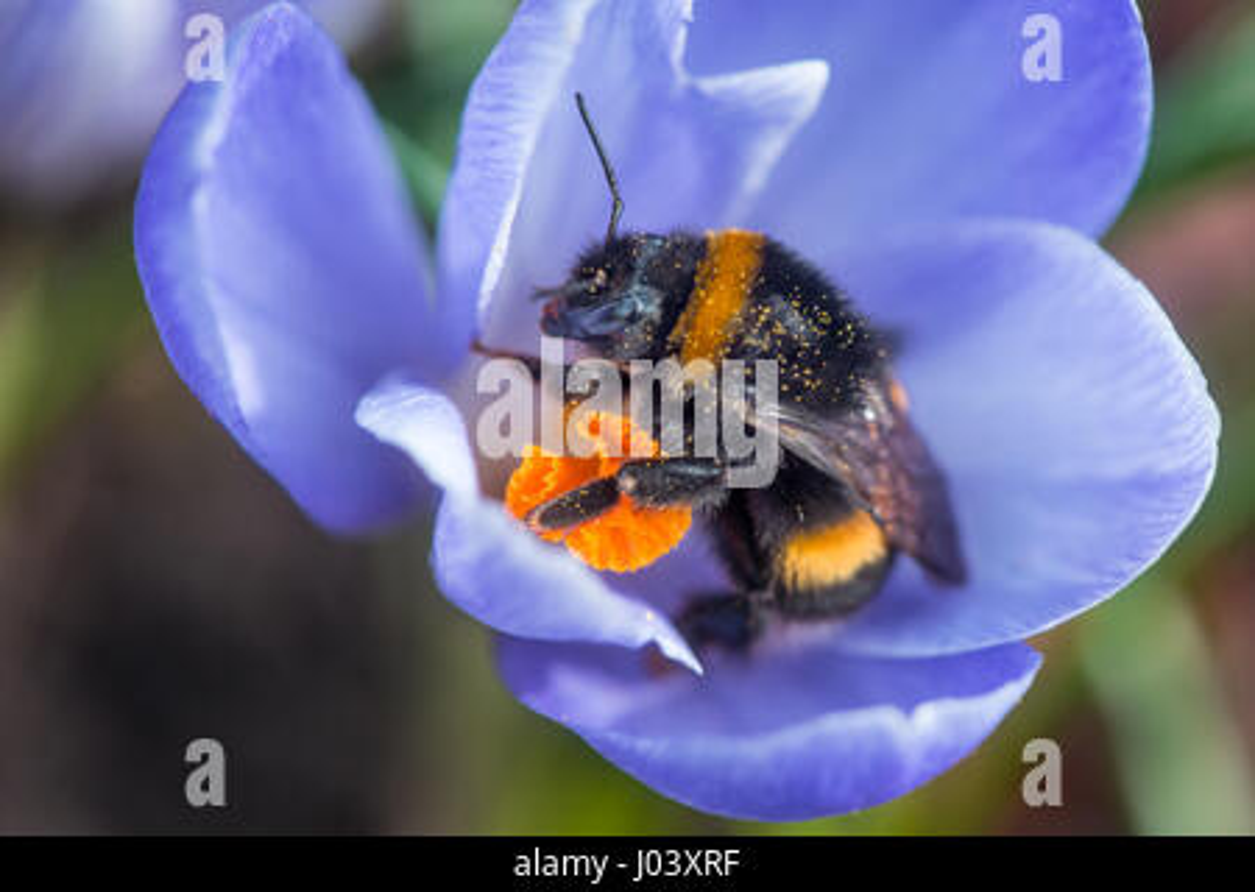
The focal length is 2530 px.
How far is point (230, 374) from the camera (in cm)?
12.0
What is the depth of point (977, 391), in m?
0.136
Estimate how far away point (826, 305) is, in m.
0.120
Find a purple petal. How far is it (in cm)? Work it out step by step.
Location: (773, 723)
Edges: (511, 689), (997, 723)
Span in the image = √((997 - 511)² + (723 - 689)²) = 487 px
Actual span ≈ 2.3 cm
Distance from the camera = focal length × actual span / span in the image = 2530 × 2.3 / 487 = 11.9 cm
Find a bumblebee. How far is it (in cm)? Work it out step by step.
Location: (818, 425)
Edges: (578, 96), (874, 592)
Span in the image = √((874 - 578)² + (592 - 96)²) = 578 px
Actual span ≈ 2.7 cm
Distance from the camera = focal length × actual span / span in the image = 2530 × 2.7 / 578 = 11.8 cm
